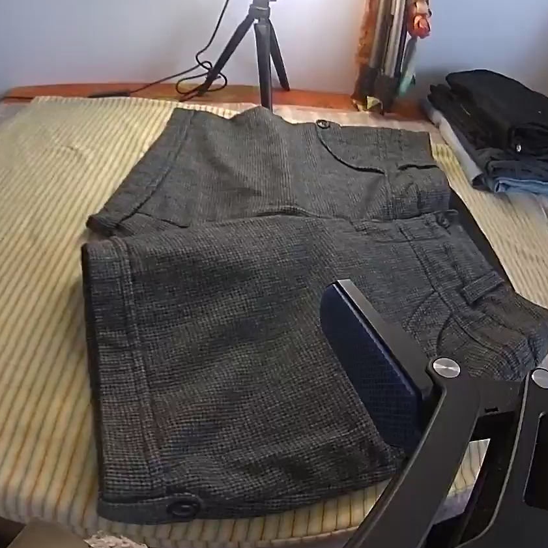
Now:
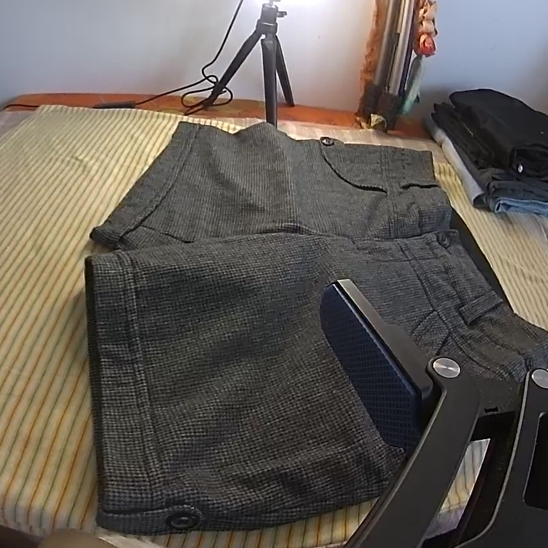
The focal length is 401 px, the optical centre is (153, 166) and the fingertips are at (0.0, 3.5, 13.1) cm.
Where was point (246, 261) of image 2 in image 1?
[243, 244]
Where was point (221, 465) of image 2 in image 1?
[222, 451]
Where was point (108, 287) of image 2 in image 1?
[104, 273]
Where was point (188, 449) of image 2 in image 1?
[188, 435]
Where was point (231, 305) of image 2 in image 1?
[229, 289]
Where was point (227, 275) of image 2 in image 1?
[224, 258]
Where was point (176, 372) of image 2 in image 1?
[174, 357]
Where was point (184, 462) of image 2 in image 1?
[184, 449]
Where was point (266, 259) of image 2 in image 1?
[263, 242]
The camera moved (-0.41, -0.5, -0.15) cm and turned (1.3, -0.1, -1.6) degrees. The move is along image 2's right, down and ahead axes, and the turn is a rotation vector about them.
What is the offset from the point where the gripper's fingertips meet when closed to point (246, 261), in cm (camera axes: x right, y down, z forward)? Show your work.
Match in image 1: (243, 244)
Lens distortion: small
Without the rotation = (243, 244) rotated by (-1.3, 0.1, 1.6) degrees = (242, 256)
Parallax in y = 256 - 261 = -5 px, too small to triangulate
Depth: about 31.1 cm
Right of the camera: about 7.5 cm
Down from the camera: about 7.7 cm
From the fingertips = (right, down, depth) - fingertips = (7.5, 7.7, 31.1) - (0.0, 3.5, 13.1) = (7.5, 4.2, 18.0) cm
Would the fingertips close on that exact spot? no
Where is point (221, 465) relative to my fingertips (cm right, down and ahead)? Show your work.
Match in image 1: (222, 451)
Lens distortion: too large to triangulate
Depth: about 19.1 cm
Right of the camera: about 4.1 cm
Down from the camera: about 18.1 cm
From the fingertips = (right, down, depth) - fingertips = (4.1, 18.1, 19.1) - (0.0, 3.5, 13.1) = (4.1, 14.6, 6.0) cm
Would the fingertips close on that exact spot? no
